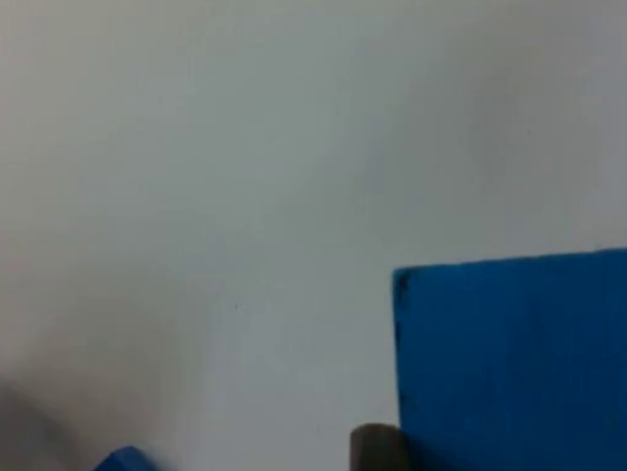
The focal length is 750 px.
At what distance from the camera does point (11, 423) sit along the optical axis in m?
0.34

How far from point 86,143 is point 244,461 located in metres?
0.17

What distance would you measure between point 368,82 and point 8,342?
0.21 meters

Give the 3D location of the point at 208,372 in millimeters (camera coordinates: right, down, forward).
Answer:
(-47, 62, 336)

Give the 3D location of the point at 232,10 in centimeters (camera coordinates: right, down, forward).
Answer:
(-3.9, -10.8, 37.1)

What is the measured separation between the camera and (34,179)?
35.9 centimetres

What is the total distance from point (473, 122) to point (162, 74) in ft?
0.49

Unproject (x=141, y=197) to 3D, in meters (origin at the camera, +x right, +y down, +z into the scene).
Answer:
(-0.081, -0.018, 0.354)

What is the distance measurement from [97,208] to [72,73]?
2.72 inches

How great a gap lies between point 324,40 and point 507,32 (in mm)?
85

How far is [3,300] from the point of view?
0.35 m

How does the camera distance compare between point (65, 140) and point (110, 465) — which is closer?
point (110, 465)

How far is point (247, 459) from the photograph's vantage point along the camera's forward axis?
0.33 meters

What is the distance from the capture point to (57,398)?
1.106 feet

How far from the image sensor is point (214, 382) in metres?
0.34

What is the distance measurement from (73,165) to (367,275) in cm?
14.9

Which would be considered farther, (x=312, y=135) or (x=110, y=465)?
(x=312, y=135)

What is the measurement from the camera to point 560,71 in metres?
0.36

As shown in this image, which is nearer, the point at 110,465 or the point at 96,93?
the point at 110,465

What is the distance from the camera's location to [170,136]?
360 millimetres

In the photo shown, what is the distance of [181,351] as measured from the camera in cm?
33.9
